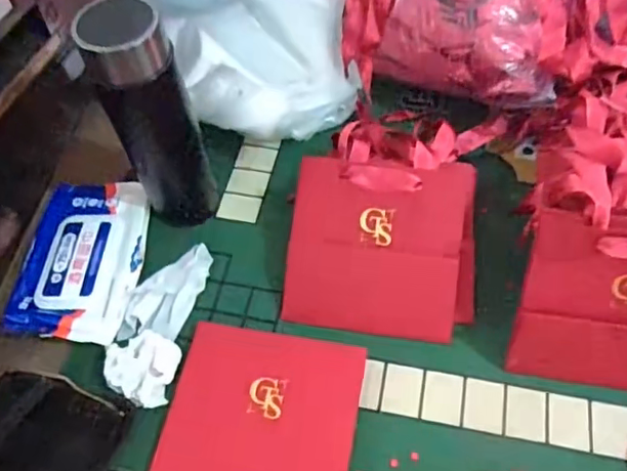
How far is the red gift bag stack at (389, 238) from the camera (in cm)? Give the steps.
Opposite edges: (286, 252), (474, 251)
Physical size ≈ 15.8 cm
Size in pixels = √((474 - 286)² + (252 - 251)²) = 188 px
Focal length ≈ 600 px
Depth = focal length · physical size / size in pixels = 600 · 15.8 / 188 = 50.4 cm
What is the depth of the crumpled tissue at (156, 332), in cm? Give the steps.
Opposite edges: (199, 243), (146, 408)
Physical size ≈ 14.4 cm
Size in pixels = √((199 - 146)² + (408 - 243)²) = 173 px
Depth = focal length · physical size / size in pixels = 600 · 14.4 / 173 = 49.9 cm
